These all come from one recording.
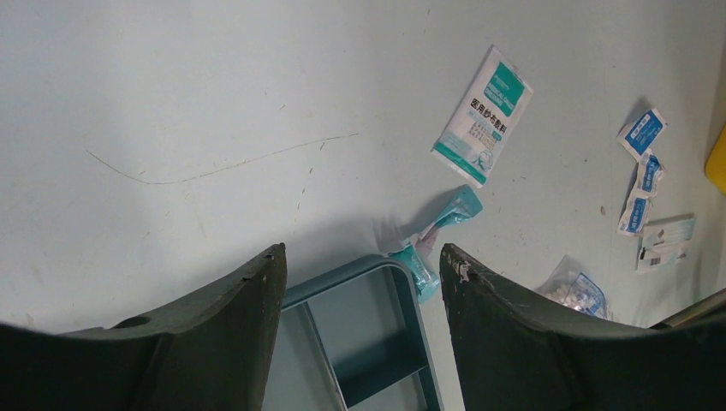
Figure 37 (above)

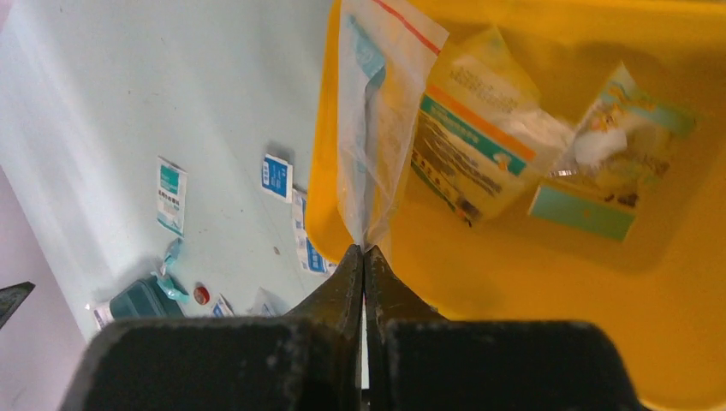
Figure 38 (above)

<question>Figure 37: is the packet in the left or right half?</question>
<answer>Right</answer>
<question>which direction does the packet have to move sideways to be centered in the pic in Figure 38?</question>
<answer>Left</answer>
